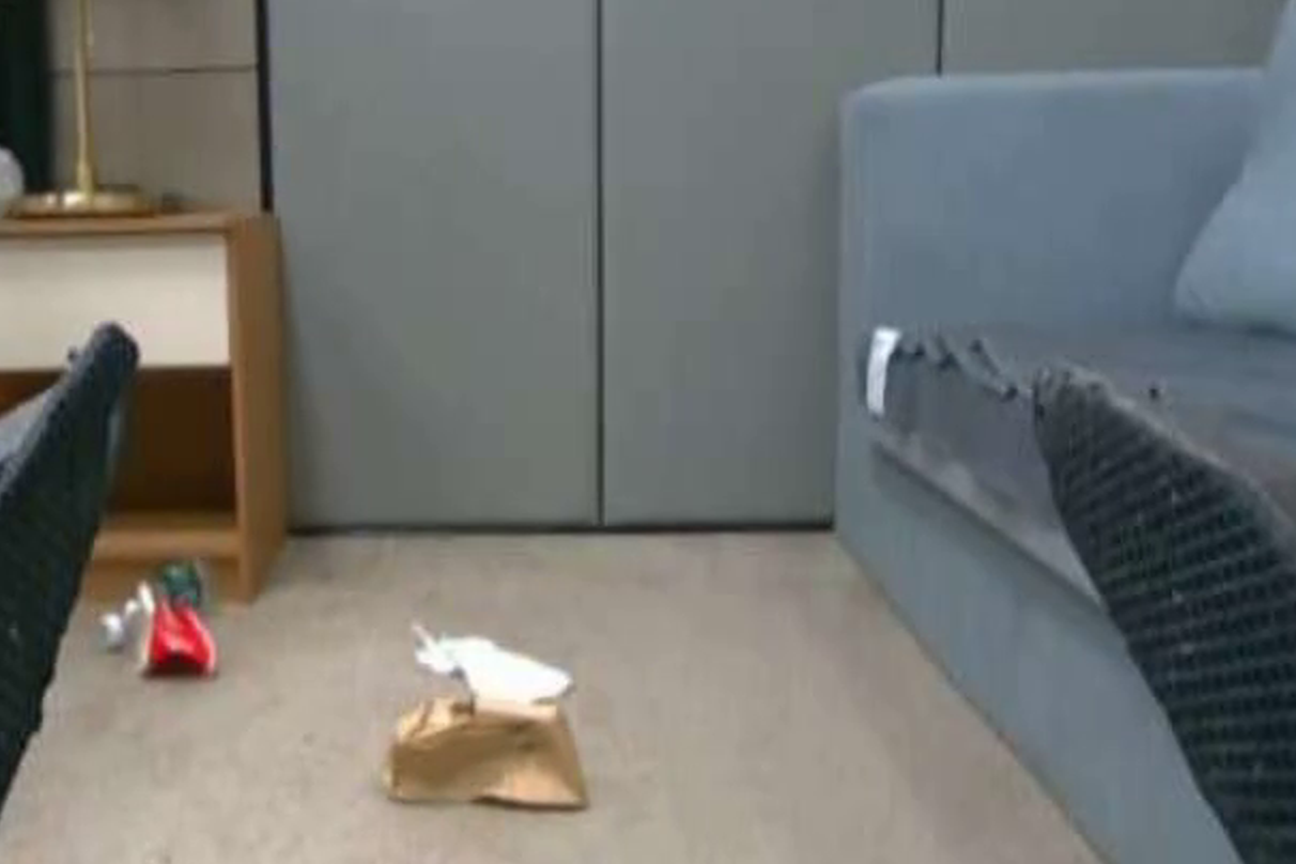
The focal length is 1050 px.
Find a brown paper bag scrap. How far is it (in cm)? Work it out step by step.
Location: (458, 751)
Edge pixels: (391, 747), (577, 756)
Apparent size = √((577 − 391)² + (756 − 747)²) = 186 px
Actual size ≈ 18.2 cm
Distance from the camera = focal length × actual size ÷ apparent size = 1050 × 18.2 ÷ 186 = 102.7 cm
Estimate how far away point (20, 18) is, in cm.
170.9
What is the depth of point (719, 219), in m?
1.73
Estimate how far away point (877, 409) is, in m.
1.37
